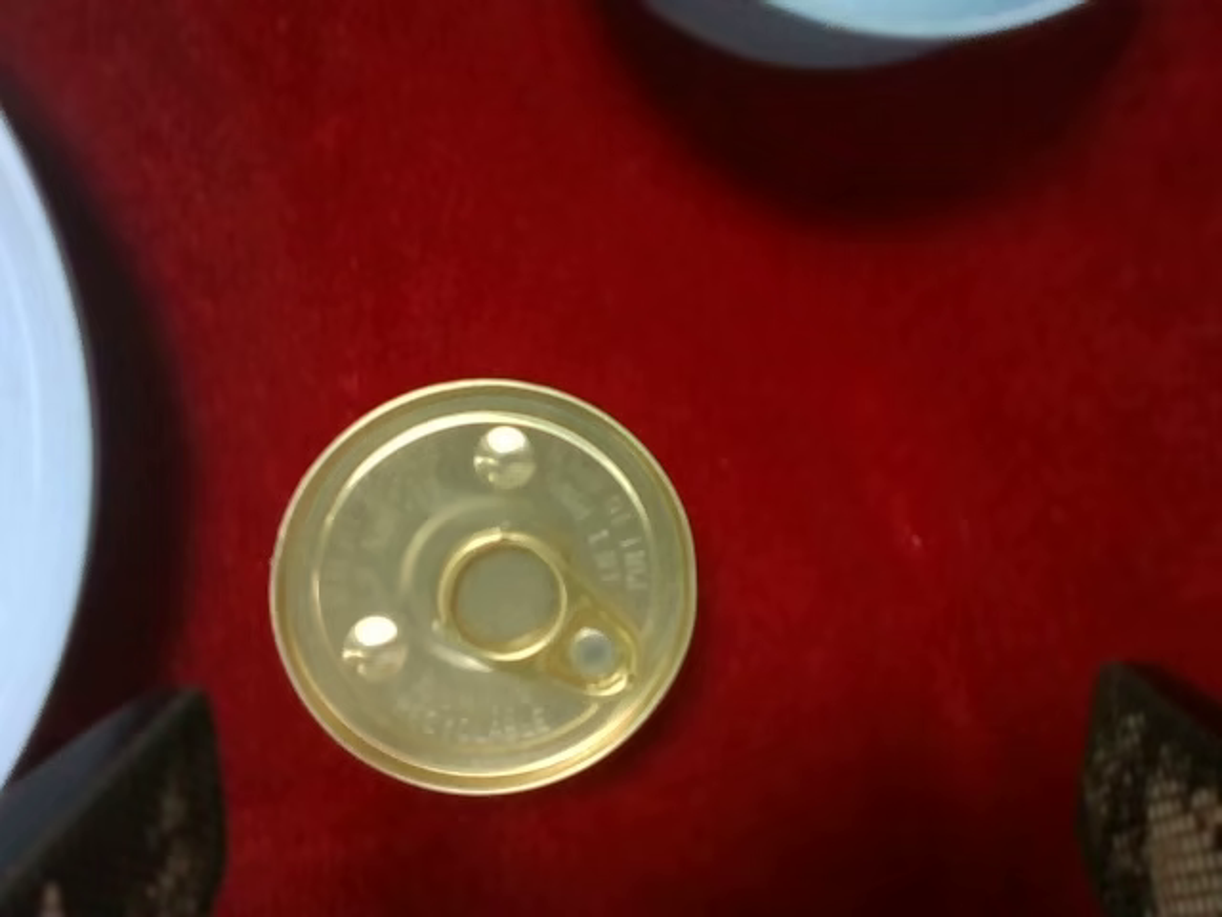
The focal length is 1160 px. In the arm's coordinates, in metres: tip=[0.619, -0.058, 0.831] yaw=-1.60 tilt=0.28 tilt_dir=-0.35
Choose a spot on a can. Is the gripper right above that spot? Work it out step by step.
Can: pixel (485, 558)
Where the gripper would land: (578, 596)
Gap right in the image ≈ -0.014 m
Gap up in the image ≈ 0.007 m
Image right, in the arm's axes = (cos(yaw), sin(yaw)) = (cos(-1.60), sin(-1.60)) = (-0.029, -1.000)
Image up, in the arm's axes = (-sin(yaw), cos(yaw)) = (1.000, -0.029)
Move = gap right × image right + gap up × image up = -0.014 × (-0.029, -1.000) + 0.007 × (1.000, -0.029) = (0.007, 0.014) m
New position = tip + move = (0.619, -0.058) + (0.007, 0.014) = (0.626, -0.044) m
Distance to move = √(0.007² + 0.014²) = 0.016 m
Lined up (within 0.02 m)? 0.016 < 0.02, so yes
